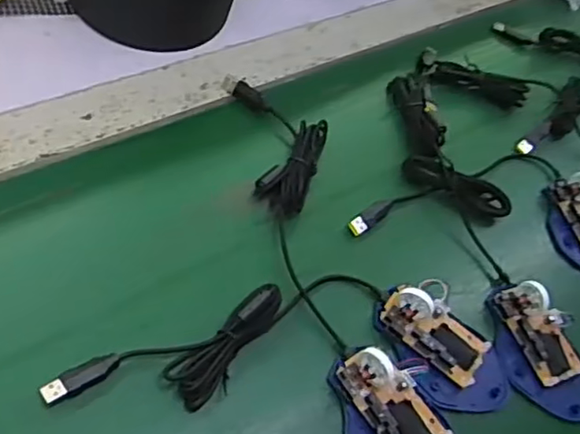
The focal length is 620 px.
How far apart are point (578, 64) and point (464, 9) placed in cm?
15.1

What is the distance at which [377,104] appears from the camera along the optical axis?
2.021 feet

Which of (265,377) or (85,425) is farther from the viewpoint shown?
(265,377)

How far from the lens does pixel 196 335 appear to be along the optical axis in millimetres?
401

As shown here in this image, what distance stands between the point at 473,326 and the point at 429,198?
11.9 centimetres

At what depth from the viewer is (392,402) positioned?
41.7cm

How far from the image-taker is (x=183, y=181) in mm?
488

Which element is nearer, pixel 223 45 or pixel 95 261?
pixel 95 261

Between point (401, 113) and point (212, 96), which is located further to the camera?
point (401, 113)

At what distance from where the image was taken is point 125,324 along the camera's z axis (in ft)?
1.297

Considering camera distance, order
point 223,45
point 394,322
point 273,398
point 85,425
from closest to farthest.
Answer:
1. point 85,425
2. point 273,398
3. point 394,322
4. point 223,45

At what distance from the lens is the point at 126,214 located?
452mm

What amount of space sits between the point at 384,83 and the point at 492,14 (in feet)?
0.877

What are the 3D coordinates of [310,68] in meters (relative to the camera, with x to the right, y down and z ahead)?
(0.018, -0.142, 0.611)

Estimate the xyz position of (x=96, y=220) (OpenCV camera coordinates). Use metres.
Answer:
(-0.140, 0.003, 0.440)

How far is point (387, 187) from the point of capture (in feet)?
1.811

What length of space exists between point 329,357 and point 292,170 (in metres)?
0.155

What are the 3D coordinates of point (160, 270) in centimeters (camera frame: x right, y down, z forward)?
(-9.2, 3.8, 42.9)

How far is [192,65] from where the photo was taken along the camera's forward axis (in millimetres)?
554

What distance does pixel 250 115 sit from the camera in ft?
1.813

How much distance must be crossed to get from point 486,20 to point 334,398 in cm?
56.4

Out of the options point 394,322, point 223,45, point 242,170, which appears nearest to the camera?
point 394,322

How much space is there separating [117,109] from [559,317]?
381 mm
